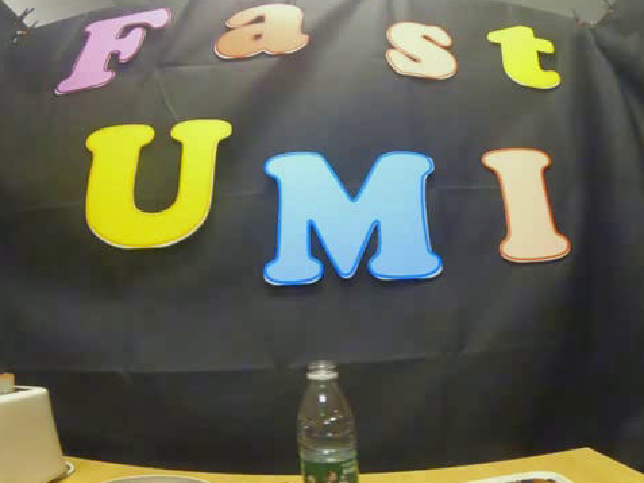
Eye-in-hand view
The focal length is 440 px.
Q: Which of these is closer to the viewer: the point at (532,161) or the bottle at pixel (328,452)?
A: The bottle at pixel (328,452)
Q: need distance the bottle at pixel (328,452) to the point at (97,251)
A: 683 mm
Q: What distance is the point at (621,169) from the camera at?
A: 898 mm
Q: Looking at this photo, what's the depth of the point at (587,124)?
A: 985 mm
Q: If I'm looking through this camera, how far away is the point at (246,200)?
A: 894 mm
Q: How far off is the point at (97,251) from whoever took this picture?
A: 842 mm
